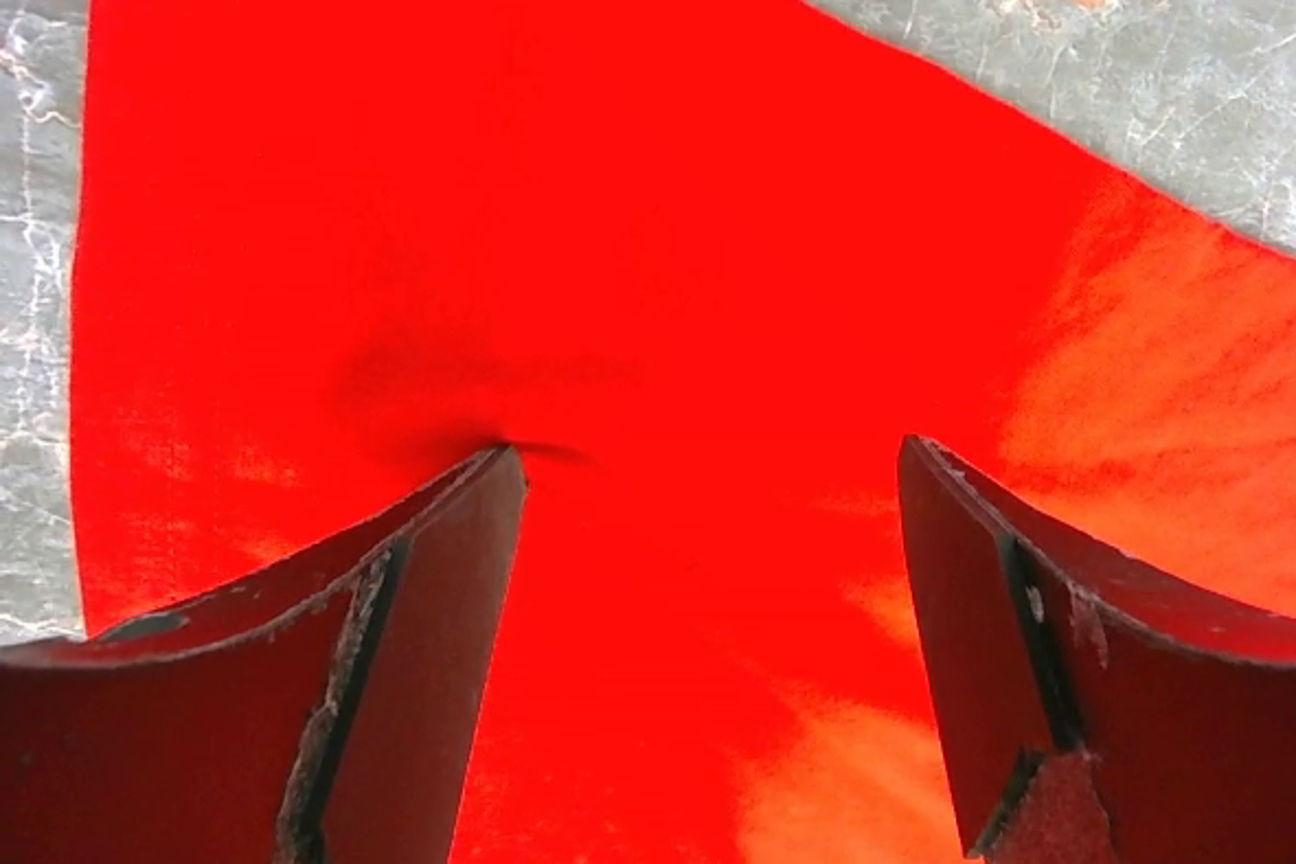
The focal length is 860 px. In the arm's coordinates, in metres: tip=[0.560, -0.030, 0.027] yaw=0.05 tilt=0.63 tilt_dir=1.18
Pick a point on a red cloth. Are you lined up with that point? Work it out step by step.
Red cloth: at (461, 165)
Going straight down, the gripper lands at: (680, 423)
Offset right in the image: about -0.036 m
Offset up in the image: about 0.049 m
Image right, in the arm's axes = (cos(yaw), sin(yaw)) = (cos(0.05), sin(0.05)) = (0.999, 0.050)
Image up, in the arm's axes = (-sin(yaw), cos(yaw)) = (-0.050, 0.999)
Move = offset right * image right + offset up * image up = -0.036 * (0.999, 0.050) + 0.049 * (-0.050, 0.999) = (-0.038, 0.047) m
New position = tip + move = (0.560, -0.030) + (-0.038, 0.047) = (0.522, 0.017) m
Length of the move = sqrt((-0.038)^2 + 0.047^2) = 0.060 m
Lined up (within 0.02 m)? 0.060 >= 0.02, so no
